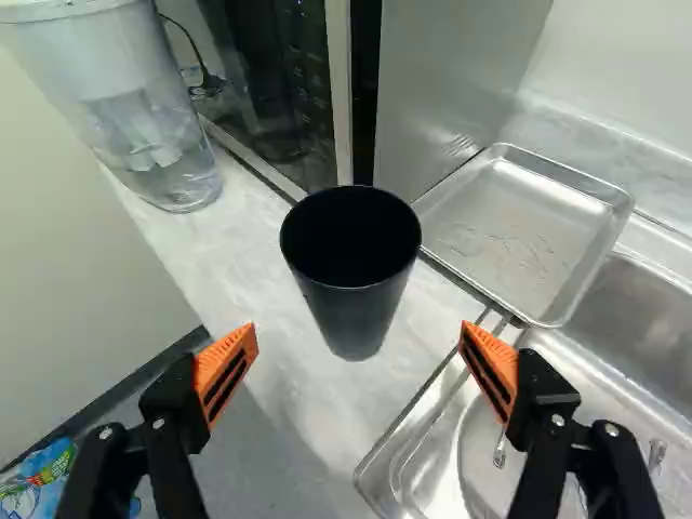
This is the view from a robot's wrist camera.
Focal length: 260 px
So how far away from us is the shallow metal tray at [519, 233] in this picture? Reply in plain English.
Estimated at 38 centimeters.

So how far away from us is pixel [516, 447] in this picture? Reply in plain English.
Estimated at 12 centimeters.

So how far away from us is pixel [292, 63] in this picture? Reply in plain English.
Estimated at 22 centimeters.

So how far away from us is pixel [110, 141] in this picture? Reply in plain English.
Estimated at 31 centimeters.

So how far away from us is pixel [391, 106] in this picture? Reply in plain English.
Estimated at 23 centimeters.

So how far away from us is pixel [543, 467] in this picture? Reply in plain English.
Estimated at 9 centimeters.

At what distance from the camera does pixel [81, 122] appear? Reply in plain English.
Somewhere near 29 centimeters.

